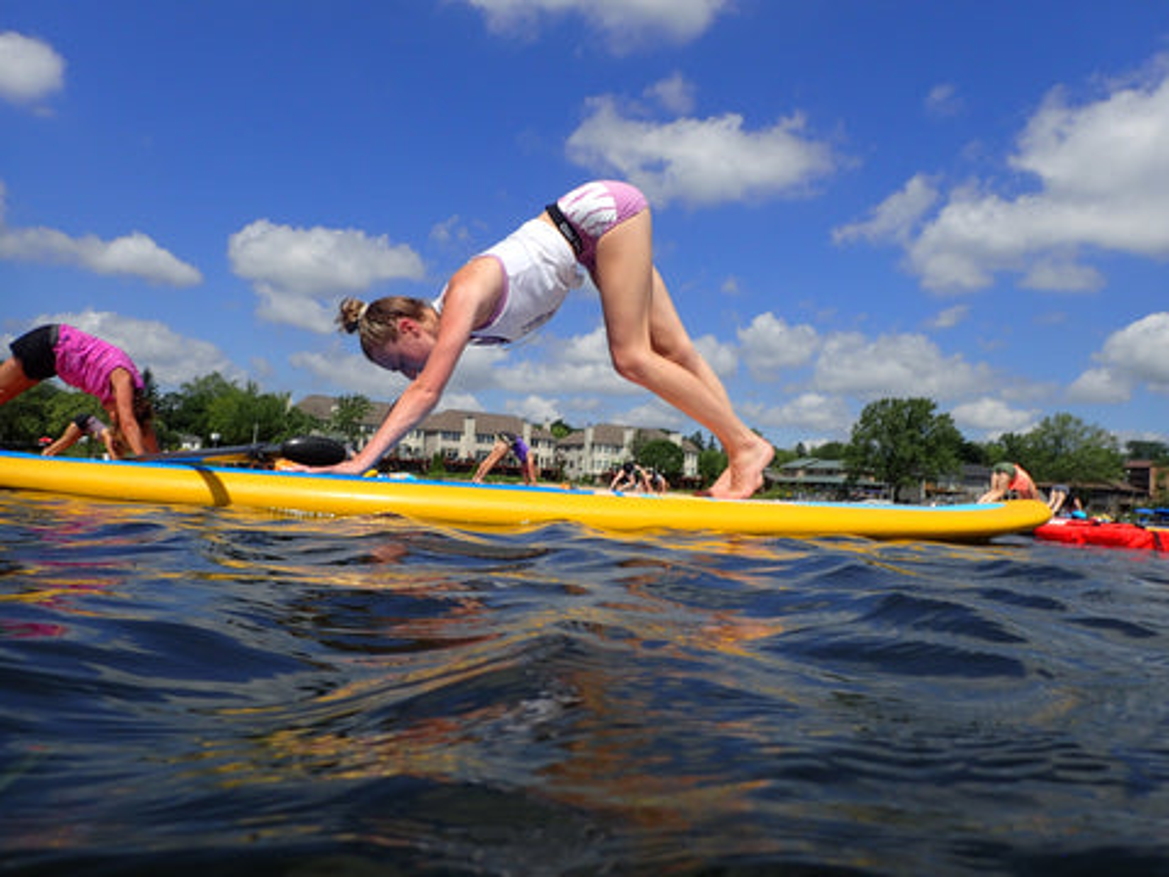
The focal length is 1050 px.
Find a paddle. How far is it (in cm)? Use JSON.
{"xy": [261, 451], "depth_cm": 366.1}
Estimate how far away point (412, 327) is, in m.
3.601
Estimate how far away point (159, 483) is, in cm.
361.8
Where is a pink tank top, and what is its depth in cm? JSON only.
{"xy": [91, 364], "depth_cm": 460.7}
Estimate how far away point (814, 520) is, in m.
3.753
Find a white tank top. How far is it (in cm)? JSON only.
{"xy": [527, 281], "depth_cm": 355.1}
